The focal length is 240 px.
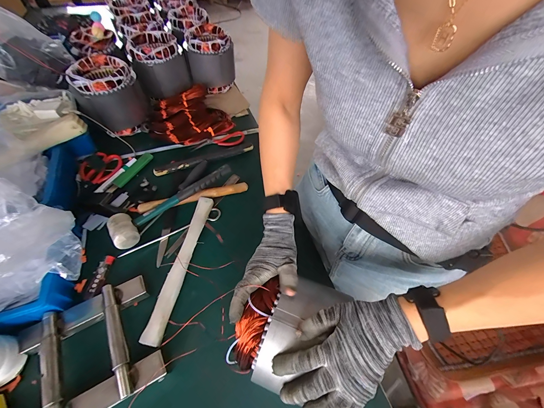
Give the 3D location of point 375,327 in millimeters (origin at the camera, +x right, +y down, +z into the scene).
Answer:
(118, 140, 276)

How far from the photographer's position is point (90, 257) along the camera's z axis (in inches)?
19.34

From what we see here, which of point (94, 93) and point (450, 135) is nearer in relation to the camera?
point (450, 135)

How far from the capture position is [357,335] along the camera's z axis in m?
0.271

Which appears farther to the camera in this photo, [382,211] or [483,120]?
[382,211]

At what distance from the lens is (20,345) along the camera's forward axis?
1.283ft

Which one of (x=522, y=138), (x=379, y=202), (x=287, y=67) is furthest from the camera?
(x=287, y=67)

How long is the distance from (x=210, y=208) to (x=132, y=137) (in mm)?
339

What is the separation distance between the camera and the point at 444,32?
0.148 metres

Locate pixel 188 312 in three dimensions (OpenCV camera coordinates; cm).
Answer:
(-15.7, 20.5, 45.7)

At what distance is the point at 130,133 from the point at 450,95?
747 mm

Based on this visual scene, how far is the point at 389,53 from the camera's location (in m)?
0.165

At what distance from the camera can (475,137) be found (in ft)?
0.538

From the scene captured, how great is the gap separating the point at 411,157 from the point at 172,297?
0.437m

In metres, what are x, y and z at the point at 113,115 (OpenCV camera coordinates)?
(-0.419, -0.233, 0.639)

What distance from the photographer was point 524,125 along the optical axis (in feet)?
0.477

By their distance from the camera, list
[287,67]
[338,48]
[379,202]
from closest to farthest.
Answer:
[338,48] → [379,202] → [287,67]

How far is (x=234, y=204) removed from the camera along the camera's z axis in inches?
22.87

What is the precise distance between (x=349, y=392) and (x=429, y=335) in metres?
0.108

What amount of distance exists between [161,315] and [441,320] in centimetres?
41.5

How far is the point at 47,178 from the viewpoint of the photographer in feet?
1.672

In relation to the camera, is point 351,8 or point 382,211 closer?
point 351,8

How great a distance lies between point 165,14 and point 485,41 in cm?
105.0
